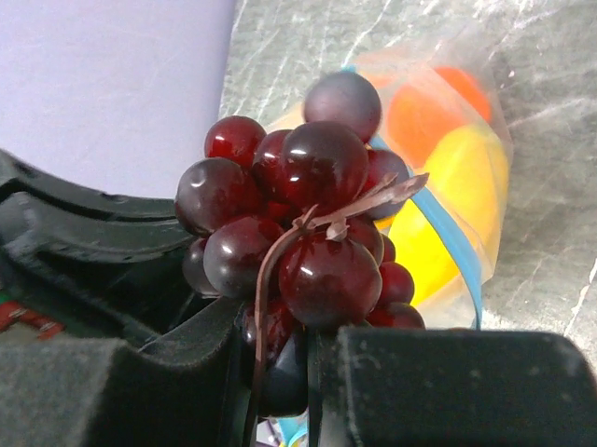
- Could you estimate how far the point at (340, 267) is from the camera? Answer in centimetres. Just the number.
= 8.7
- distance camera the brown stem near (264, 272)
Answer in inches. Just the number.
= 3.7
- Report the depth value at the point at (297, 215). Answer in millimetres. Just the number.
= 105
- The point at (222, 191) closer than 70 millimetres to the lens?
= No.
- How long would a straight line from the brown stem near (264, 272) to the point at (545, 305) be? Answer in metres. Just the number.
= 0.284
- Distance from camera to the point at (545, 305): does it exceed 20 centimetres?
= Yes.
